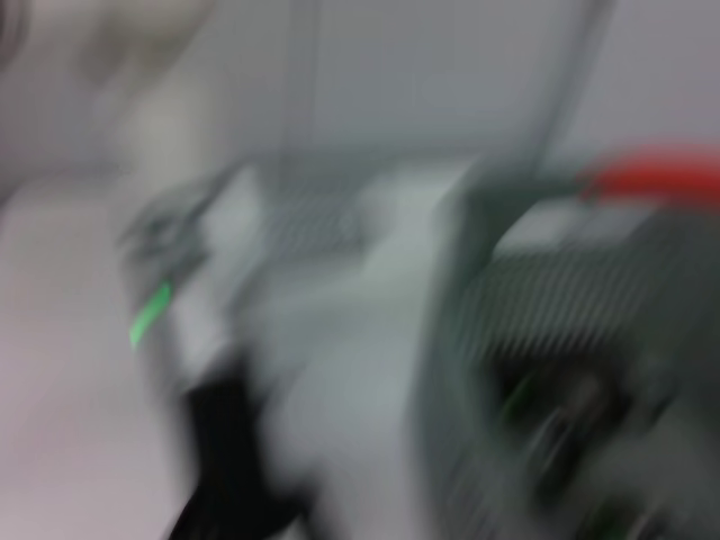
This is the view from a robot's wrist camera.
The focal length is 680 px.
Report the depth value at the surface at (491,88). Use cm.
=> 76.1 cm
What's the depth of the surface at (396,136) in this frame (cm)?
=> 77.3 cm
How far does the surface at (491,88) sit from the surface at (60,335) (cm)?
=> 50.8 cm
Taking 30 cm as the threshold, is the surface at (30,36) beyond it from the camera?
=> yes
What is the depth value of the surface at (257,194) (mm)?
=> 775 mm
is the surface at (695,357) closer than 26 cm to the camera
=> no
